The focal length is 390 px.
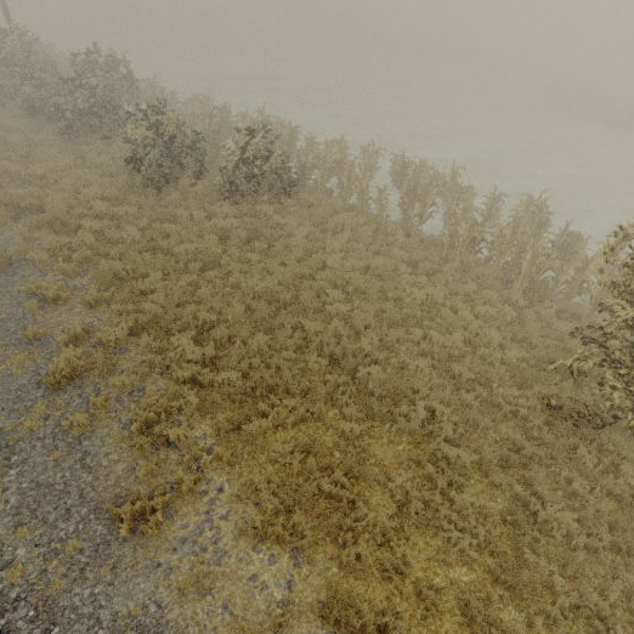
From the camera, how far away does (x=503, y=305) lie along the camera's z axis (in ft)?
36.7

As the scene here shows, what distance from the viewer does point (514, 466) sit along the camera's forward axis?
23.7ft

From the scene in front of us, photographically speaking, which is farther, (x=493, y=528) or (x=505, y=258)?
(x=505, y=258)

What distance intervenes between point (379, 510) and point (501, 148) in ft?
87.6

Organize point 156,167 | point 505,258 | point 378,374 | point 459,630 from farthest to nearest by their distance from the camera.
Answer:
point 156,167, point 505,258, point 378,374, point 459,630

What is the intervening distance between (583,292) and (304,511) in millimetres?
9329

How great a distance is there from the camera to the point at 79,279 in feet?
35.5

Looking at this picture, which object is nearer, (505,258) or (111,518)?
(111,518)

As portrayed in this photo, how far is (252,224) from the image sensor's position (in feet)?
42.4

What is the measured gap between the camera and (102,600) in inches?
211

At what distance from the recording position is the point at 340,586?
5.15 metres

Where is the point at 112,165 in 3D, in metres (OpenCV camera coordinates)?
(-8.42, -6.27, 16.80)

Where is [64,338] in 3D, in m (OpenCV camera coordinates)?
(-5.39, 0.46, 8.79)

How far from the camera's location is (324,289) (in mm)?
10995

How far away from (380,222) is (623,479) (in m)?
10.1

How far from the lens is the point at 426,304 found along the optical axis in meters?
10.8

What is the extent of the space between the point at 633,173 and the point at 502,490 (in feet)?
88.5

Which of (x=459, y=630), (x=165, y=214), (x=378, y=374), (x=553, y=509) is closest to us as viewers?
(x=459, y=630)
